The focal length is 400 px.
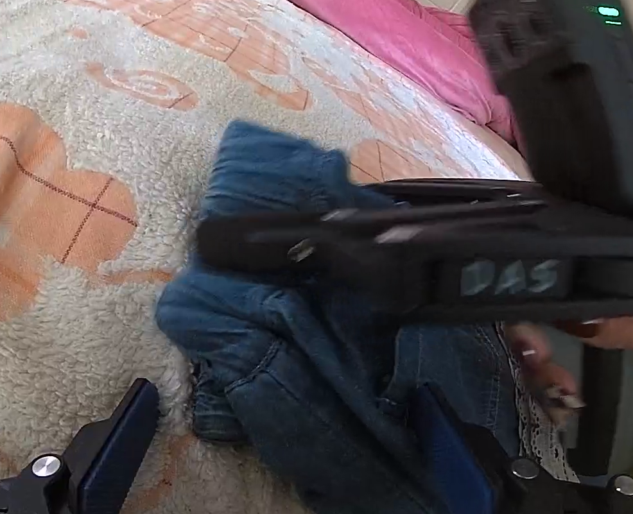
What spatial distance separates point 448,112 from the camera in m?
0.80

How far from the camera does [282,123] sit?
269 mm

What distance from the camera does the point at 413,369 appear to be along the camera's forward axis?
124 mm

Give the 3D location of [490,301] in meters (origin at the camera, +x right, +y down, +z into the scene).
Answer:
(0.036, 0.009, 0.074)

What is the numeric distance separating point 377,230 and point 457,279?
23 mm

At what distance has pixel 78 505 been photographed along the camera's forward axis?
5.6cm

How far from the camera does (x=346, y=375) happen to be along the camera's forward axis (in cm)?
10.1

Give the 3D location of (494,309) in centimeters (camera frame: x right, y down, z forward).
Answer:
(3.6, 1.0, 7.4)

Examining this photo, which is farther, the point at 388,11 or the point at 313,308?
the point at 388,11

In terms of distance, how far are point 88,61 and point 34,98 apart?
64mm

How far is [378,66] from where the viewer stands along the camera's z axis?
0.68 meters

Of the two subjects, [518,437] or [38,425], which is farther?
[518,437]

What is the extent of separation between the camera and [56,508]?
0.05 meters

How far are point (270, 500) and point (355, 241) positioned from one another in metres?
0.09

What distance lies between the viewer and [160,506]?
0.285ft

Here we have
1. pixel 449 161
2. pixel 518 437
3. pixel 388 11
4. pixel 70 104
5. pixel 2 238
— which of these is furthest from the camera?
pixel 388 11

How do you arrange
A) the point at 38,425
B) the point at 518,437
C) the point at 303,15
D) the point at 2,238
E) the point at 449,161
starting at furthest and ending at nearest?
1. the point at 303,15
2. the point at 449,161
3. the point at 518,437
4. the point at 2,238
5. the point at 38,425

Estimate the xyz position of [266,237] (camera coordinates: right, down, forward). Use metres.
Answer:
(-0.013, -0.005, 0.105)

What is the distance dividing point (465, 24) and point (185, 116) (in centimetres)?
137.4

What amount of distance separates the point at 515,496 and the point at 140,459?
9.1 cm

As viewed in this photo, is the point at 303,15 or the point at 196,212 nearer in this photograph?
the point at 196,212

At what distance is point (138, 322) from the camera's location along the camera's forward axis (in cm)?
11.4

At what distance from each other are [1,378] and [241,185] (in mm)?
97
